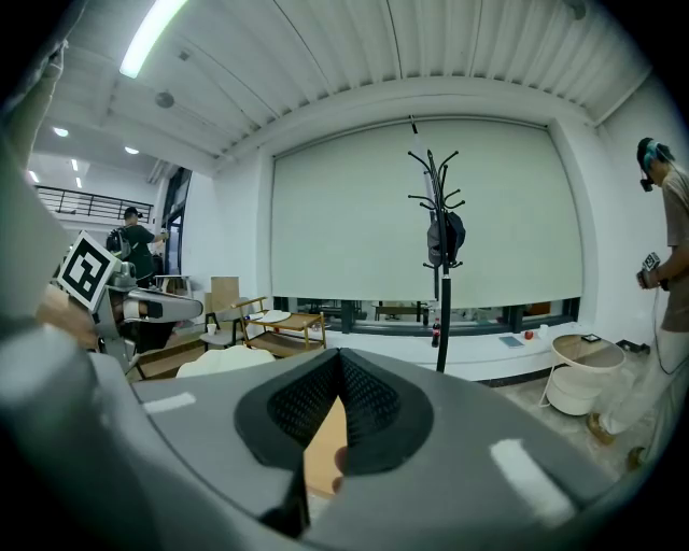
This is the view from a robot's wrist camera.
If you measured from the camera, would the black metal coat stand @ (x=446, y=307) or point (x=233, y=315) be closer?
The black metal coat stand @ (x=446, y=307).
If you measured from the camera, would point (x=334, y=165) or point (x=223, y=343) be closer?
Point (x=223, y=343).
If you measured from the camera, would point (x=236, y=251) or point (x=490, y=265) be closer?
Point (x=490, y=265).
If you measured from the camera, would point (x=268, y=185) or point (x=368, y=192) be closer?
Point (x=368, y=192).
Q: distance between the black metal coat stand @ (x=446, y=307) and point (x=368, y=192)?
1.18 m.
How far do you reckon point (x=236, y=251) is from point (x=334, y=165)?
1.52 m.
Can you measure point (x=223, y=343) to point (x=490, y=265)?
2.36 m.
